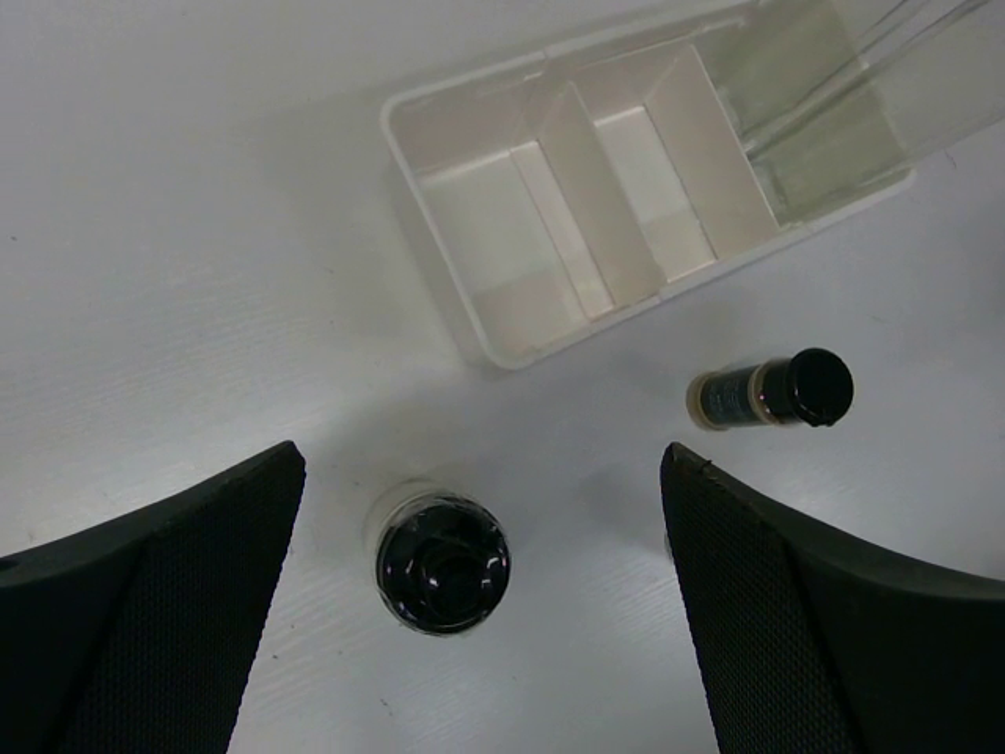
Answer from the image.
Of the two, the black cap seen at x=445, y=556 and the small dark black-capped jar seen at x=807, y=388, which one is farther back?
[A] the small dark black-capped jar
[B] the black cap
A
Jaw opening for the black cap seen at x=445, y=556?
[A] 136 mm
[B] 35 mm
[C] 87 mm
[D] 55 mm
D
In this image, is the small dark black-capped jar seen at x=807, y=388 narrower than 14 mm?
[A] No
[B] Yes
A
